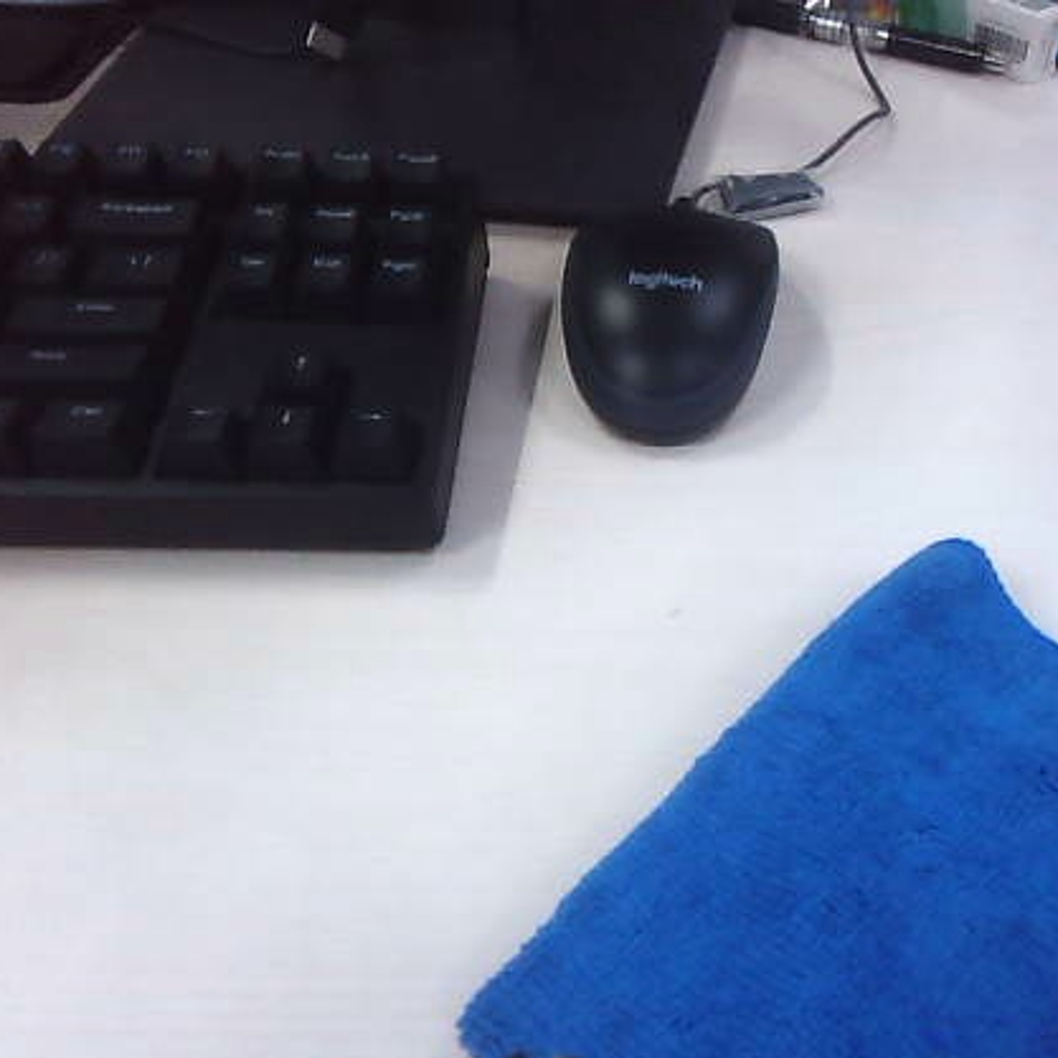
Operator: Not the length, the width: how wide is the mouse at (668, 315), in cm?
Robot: About 5.9 centimeters across.
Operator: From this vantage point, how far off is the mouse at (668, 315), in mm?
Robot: Close to 309 millimeters.
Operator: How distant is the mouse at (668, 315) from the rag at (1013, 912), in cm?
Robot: About 18.1 centimeters.
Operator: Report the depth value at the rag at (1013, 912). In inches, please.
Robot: The camera is 7.8 inches from the rag at (1013, 912).
